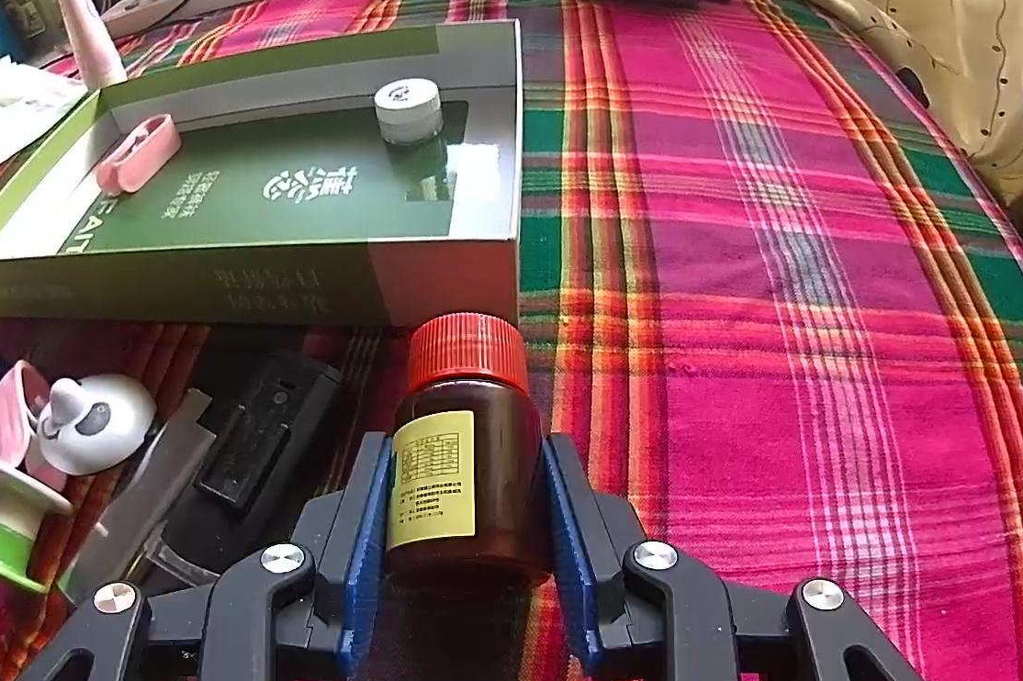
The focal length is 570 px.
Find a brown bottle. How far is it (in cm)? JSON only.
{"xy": [468, 463], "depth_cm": 9.7}
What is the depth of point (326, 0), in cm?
39.7
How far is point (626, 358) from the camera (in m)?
0.152
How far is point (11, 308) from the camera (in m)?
0.186
